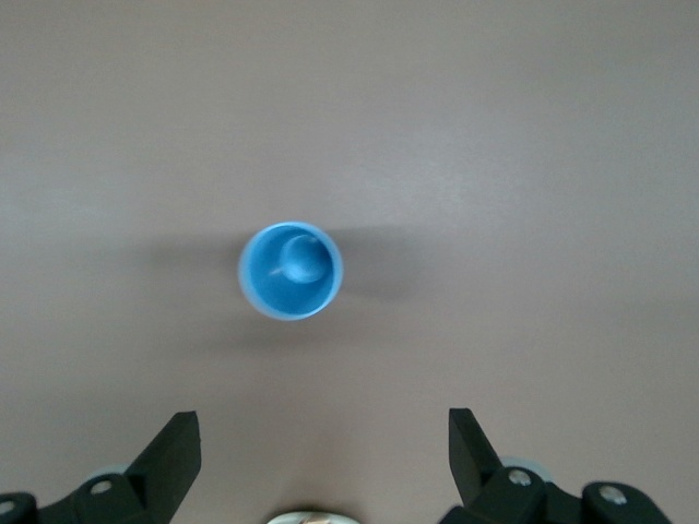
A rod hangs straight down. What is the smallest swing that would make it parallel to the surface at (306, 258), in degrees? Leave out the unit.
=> 89
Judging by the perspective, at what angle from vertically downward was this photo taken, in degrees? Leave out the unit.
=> 7
